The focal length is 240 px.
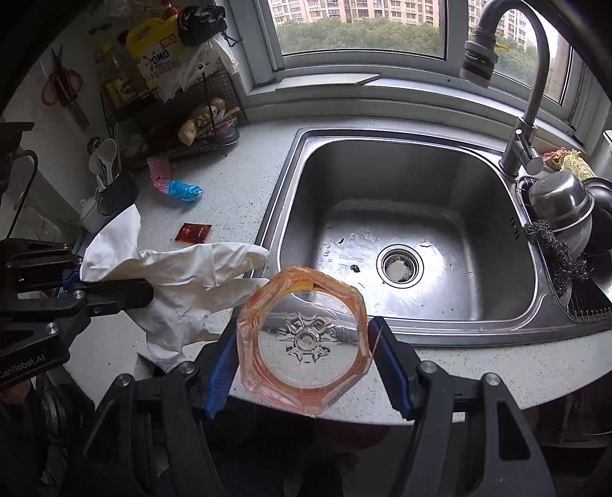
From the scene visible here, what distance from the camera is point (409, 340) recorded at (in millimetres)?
212

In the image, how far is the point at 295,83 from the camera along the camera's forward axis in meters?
0.410

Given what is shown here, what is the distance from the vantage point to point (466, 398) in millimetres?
56

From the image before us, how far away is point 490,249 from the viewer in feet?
1.177

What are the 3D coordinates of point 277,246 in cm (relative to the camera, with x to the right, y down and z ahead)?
(-4.1, -1.7, 30.6)

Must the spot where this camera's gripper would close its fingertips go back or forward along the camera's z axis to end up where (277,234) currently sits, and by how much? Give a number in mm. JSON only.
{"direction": "forward", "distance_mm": 185}

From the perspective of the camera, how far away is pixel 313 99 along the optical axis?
17.02 inches

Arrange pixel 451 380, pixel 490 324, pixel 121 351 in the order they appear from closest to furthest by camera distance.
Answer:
pixel 451 380
pixel 490 324
pixel 121 351

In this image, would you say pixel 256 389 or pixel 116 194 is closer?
pixel 256 389

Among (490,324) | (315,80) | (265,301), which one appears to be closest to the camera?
(265,301)

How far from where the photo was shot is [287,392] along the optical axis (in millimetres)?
80

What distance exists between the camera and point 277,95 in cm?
43.5

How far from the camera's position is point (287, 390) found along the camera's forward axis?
8.0 cm

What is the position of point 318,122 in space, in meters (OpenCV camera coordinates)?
(0.022, -0.302, 0.451)

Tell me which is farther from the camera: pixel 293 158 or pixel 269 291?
pixel 293 158

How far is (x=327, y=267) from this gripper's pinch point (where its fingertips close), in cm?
36.0

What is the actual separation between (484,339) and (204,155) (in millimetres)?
604

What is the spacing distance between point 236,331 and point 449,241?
519 millimetres

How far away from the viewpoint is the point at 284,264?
12.64 inches

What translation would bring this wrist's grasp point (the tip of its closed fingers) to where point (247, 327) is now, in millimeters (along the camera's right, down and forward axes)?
(-26, -9, -38)

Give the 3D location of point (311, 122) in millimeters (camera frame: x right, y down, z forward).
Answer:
(6, -301, 453)

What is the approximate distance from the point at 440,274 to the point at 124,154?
84.1cm

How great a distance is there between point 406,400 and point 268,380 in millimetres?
52

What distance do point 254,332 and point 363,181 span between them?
0.466 meters

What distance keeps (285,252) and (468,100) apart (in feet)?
1.680

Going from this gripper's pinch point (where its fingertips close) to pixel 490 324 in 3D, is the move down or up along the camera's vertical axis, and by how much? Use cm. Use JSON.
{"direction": "down", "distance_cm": 3.8}

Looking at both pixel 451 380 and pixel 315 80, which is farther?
pixel 315 80
